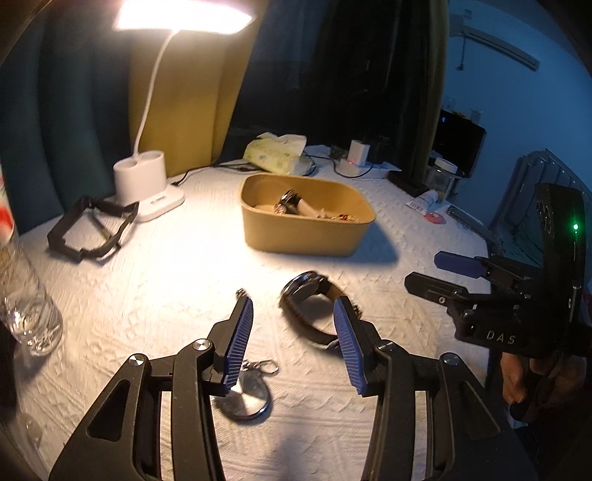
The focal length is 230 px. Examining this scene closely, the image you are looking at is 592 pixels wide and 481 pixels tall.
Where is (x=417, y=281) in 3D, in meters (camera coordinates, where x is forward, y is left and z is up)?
(0.155, -0.096, -0.030)

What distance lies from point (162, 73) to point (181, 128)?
4.60 inches

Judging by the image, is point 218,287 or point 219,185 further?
point 219,185

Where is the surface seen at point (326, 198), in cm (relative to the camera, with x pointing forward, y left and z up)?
(34.0, -5.1, 6.5)

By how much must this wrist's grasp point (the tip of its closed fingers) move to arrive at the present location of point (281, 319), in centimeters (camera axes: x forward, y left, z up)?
(6.4, 1.0, -3.4)

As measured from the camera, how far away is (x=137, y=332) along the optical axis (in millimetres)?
148

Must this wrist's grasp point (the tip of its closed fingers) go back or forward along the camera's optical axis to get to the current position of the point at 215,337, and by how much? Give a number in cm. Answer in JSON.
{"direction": "back", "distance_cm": 4.8}

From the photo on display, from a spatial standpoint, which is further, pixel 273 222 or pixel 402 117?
pixel 402 117

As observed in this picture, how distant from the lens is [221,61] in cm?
29.3

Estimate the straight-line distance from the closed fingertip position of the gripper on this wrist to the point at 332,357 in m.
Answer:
0.079

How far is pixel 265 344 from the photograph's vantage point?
0.172 metres

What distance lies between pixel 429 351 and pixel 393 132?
1038 millimetres

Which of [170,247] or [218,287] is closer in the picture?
[218,287]

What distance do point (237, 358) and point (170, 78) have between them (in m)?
0.403

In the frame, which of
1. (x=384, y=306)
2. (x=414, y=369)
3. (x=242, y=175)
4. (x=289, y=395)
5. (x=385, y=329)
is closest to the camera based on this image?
(x=414, y=369)

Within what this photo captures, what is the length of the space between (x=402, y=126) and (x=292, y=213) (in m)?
0.943

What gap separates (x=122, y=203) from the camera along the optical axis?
27.1 cm

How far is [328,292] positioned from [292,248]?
0.240 ft

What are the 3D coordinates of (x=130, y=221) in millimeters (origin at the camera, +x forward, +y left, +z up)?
(231, 201, 25)

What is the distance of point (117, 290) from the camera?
173mm

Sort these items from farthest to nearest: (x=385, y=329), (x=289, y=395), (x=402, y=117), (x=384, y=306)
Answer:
(x=402, y=117), (x=384, y=306), (x=385, y=329), (x=289, y=395)

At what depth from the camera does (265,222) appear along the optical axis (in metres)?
0.235

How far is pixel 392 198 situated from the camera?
464 millimetres

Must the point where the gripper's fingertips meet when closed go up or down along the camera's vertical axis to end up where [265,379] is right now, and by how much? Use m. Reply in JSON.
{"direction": "down", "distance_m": 0.067}

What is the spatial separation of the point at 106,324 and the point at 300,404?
0.176 metres

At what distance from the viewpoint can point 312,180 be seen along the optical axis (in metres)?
0.325

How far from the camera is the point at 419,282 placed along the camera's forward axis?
15.3cm
